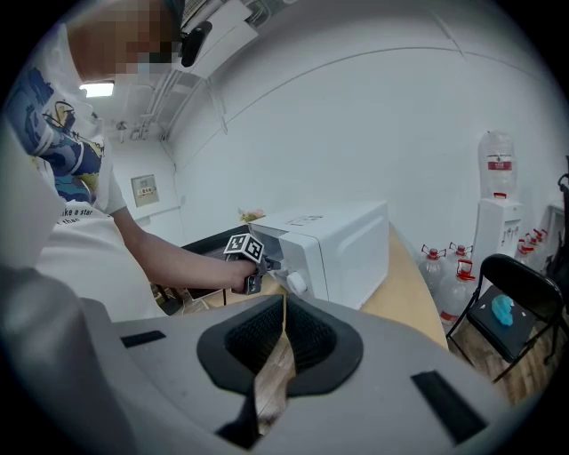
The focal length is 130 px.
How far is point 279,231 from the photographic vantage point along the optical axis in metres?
0.317

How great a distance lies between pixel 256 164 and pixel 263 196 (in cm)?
33.2

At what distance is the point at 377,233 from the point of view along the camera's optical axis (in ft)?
0.959

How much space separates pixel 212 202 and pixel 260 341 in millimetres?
1979

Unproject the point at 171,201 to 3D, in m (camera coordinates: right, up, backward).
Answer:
(-2.240, 0.494, -2.154)

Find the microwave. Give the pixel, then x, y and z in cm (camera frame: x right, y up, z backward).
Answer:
[333,244], at (7.8, -3.0, -20.8)

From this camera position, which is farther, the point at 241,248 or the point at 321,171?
the point at 321,171

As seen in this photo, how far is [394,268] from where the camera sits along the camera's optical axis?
398 mm

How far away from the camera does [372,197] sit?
2.833ft

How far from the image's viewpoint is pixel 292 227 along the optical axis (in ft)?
0.972

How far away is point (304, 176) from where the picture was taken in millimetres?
1063

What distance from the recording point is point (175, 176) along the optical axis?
86.15 inches

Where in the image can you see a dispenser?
[498,204]

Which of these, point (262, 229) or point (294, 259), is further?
point (262, 229)

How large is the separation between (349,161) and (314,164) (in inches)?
10.82

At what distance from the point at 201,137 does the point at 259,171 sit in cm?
129.6

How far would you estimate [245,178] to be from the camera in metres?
1.352

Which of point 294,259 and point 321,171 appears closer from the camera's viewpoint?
point 294,259

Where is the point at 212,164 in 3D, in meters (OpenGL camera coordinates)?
(-0.978, 0.824, -1.578)
